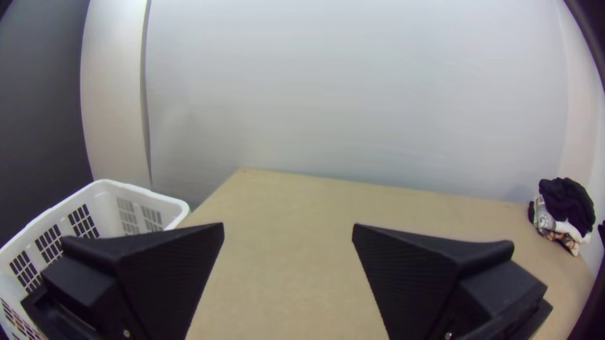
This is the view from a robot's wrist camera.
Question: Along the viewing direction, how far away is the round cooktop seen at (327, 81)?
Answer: Round cooktop not found

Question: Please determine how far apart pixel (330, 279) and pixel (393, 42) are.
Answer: 0.560 m

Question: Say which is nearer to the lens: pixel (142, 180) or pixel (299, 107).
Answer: Pixel (299, 107)

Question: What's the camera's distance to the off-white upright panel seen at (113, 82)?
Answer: 0.617 m

